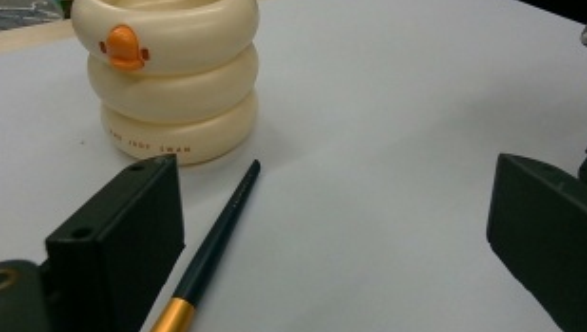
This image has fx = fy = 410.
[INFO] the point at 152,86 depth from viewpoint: 8.3in
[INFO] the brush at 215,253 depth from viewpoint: 8.4in
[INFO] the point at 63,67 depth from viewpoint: 14.7in
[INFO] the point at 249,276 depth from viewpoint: 8.2in
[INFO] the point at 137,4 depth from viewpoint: 10.0in
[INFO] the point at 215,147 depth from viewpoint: 9.6in
